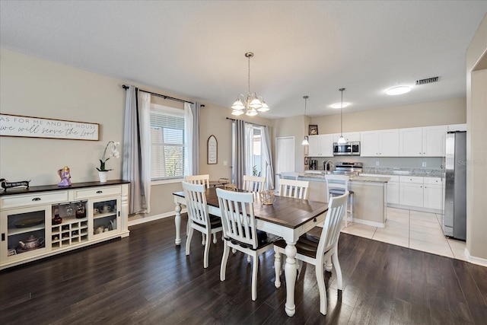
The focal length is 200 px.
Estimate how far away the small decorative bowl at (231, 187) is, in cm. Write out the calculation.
Endpoints: (223, 186), (237, 188)
Real size: about 20.2 cm
Size in the image = sqrt((237 - 223)^2 + (188 - 186)^2) = 14 px
Distance = focal length * real size / size in the image = 200 * 20.2 / 14 = 288.6 cm
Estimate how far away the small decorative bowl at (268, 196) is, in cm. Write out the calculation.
Endpoints: (259, 197), (275, 197)
Real size: about 19.0 cm
Size in the image = 275 - 259 = 16 px
Distance = focal length * real size / size in the image = 200 * 19.0 / 16 = 237.5 cm
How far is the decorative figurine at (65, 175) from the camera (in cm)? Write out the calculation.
Endpoints: (65, 166), (65, 186)
Real size: about 28.9 cm
Size in the image = 186 - 166 = 20 px
Distance = focal length * real size / size in the image = 200 * 28.9 / 20 = 289.0 cm
